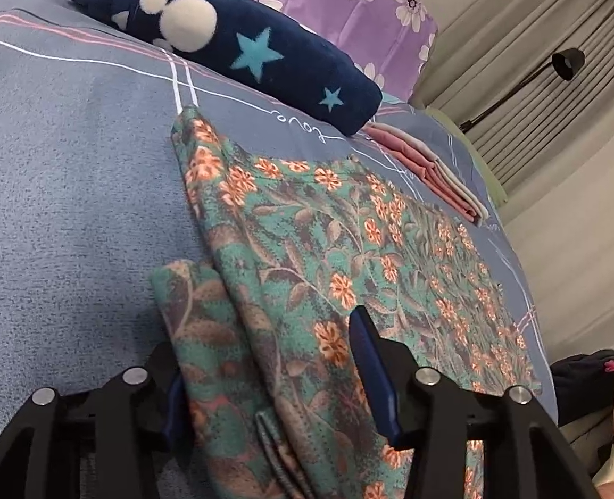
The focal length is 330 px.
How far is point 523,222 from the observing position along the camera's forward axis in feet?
3.97

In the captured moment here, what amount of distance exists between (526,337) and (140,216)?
587mm

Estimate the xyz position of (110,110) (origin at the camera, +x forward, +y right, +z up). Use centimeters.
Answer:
(13.1, -9.7, 6.8)

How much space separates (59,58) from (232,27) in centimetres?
19.5

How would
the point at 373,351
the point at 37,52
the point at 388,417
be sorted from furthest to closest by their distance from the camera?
the point at 37,52
the point at 373,351
the point at 388,417

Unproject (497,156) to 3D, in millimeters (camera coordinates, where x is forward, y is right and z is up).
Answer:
(1248, 863, 401)

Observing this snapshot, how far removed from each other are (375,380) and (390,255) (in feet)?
0.40

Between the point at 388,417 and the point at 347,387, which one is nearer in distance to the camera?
the point at 388,417

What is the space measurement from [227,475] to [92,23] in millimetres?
348

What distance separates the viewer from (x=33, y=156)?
3.58 inches

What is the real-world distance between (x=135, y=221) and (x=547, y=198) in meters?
1.52

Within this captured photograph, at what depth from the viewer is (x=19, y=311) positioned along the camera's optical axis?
0.07 m

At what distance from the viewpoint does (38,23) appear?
132 millimetres

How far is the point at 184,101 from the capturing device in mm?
178

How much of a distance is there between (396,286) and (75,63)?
0.23 metres

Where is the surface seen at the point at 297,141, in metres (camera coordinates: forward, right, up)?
(0.243, -0.007, 0.083)

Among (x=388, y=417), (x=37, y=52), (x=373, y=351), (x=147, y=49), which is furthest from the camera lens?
(x=147, y=49)

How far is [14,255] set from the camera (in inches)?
2.82

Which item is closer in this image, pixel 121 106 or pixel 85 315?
pixel 85 315

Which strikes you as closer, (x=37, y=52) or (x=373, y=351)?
(x=373, y=351)

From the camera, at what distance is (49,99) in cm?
10.9

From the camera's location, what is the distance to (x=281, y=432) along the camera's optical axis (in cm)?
8.7

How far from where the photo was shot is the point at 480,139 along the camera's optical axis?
1.31 metres
